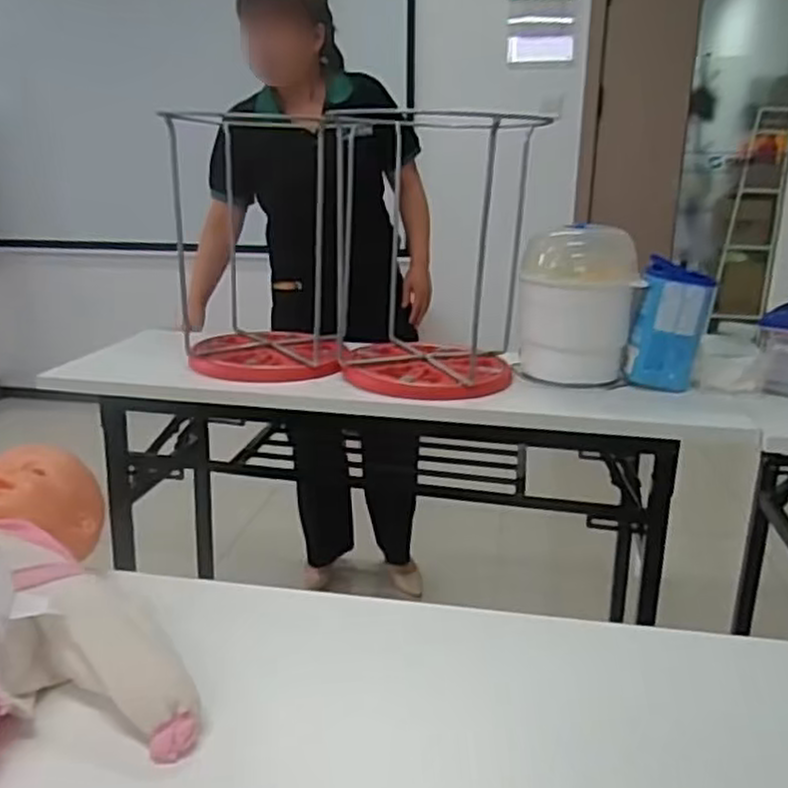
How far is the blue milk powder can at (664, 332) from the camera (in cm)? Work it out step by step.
Edges: (683, 266), (654, 390)
Actual size ≈ 23.5 cm
Apparent size = √((683 − 654)² + (390 − 266)²) = 127 px
Focal length ≈ 750 px
Depth = focal length × actual size / apparent size = 750 × 23.5 / 127 = 138.8 cm
